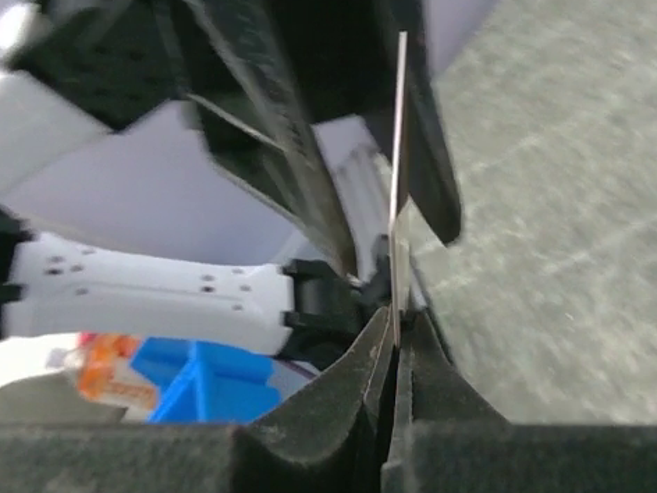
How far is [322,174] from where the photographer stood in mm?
156

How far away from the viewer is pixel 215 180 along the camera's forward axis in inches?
31.23

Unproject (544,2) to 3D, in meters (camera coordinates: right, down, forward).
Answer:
(0.217, -0.246, 0.579)

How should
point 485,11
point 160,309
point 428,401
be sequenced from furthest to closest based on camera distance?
point 485,11 → point 160,309 → point 428,401

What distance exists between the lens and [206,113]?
20.0cm

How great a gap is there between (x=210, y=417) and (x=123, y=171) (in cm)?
30.5

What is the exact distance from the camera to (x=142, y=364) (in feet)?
2.989

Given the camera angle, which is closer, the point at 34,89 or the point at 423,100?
the point at 423,100

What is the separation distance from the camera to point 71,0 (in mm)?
275

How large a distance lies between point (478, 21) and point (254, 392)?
0.508 metres

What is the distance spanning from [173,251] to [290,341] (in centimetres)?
39.0

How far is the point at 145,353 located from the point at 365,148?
423mm

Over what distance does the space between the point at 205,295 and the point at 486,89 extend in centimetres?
35.3

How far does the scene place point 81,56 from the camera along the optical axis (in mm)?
276

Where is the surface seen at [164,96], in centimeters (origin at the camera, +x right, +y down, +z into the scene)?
(-7.4, -7.0, 29.5)

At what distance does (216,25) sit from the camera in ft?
0.519

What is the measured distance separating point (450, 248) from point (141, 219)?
1.366 ft

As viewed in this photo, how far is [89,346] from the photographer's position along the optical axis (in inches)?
39.29

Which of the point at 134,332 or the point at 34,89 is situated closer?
the point at 34,89

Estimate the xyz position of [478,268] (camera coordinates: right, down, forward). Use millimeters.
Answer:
(141, 20, 553)

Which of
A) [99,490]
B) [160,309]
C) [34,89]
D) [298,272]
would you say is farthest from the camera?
[298,272]

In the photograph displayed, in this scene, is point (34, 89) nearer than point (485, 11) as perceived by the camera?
Yes

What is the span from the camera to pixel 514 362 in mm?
488
